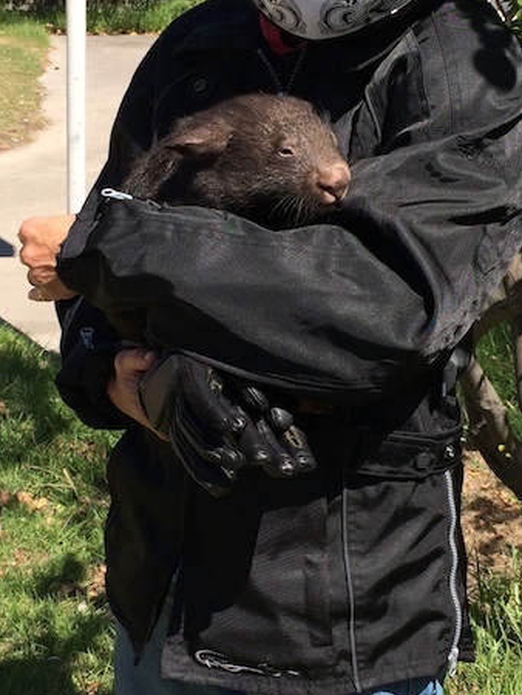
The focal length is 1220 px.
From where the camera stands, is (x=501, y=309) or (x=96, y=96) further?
(x=96, y=96)

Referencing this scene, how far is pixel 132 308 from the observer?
1728 mm

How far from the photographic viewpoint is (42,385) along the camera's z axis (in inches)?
211

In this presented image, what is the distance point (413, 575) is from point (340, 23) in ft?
2.71

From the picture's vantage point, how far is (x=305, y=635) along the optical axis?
1.79 metres

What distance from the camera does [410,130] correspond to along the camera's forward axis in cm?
171

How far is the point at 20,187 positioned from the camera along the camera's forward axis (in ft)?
31.4

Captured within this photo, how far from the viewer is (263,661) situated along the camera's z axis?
71.9 inches

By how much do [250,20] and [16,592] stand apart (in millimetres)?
2551

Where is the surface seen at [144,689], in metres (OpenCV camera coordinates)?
(-0.20, 0.59, 2.13)

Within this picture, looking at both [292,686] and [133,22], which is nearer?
[292,686]

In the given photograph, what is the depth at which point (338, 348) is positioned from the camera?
159 cm

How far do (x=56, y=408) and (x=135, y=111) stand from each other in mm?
3133

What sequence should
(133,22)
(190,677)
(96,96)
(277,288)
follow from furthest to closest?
(133,22) > (96,96) > (190,677) > (277,288)

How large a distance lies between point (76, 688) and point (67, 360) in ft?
6.04

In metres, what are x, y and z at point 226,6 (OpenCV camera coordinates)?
(-0.06, -0.59, 2.09)

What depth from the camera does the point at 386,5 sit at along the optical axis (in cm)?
178

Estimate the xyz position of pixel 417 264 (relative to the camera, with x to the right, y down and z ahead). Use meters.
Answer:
(0.20, -0.11, 1.59)

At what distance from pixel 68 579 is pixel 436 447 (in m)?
2.53

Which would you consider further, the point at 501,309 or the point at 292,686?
the point at 501,309

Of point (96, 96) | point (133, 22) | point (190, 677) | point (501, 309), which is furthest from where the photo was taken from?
point (133, 22)

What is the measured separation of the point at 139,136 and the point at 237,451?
75 centimetres

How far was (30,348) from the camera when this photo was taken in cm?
589
